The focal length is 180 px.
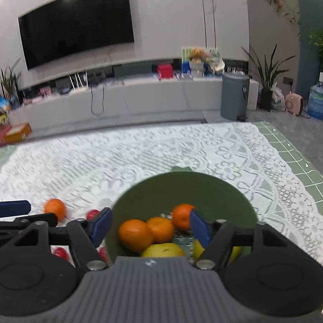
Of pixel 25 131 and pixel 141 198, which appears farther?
pixel 25 131

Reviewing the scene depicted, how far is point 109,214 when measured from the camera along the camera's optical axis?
119 millimetres

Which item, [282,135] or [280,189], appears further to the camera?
[282,135]

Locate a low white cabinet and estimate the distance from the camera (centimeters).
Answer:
[129, 99], 166.7 centimeters

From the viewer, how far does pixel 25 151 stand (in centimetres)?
56.0

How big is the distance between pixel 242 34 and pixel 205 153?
6.006 feet

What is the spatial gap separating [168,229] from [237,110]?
1.525 metres

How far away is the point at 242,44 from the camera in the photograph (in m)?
1.564

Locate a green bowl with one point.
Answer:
(203, 183)

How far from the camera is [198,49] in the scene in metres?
1.595

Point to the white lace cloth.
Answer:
[129,158]

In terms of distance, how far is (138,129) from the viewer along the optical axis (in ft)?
1.957

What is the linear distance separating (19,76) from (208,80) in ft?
7.007

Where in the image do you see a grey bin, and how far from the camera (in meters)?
(235, 96), 1.445 meters

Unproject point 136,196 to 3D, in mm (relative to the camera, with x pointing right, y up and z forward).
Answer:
(-38, -53, 277)

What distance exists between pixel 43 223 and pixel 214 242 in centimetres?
8.3

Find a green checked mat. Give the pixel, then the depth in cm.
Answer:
(303, 158), 42.8 cm

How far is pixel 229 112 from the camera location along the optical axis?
1558 millimetres

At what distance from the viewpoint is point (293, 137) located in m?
1.318

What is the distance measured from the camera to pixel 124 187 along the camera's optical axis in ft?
1.278

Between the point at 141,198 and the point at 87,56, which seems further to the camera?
the point at 87,56

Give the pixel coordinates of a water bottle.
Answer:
[317,100]

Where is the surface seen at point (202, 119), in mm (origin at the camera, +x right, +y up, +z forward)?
(360, 372, 1606)
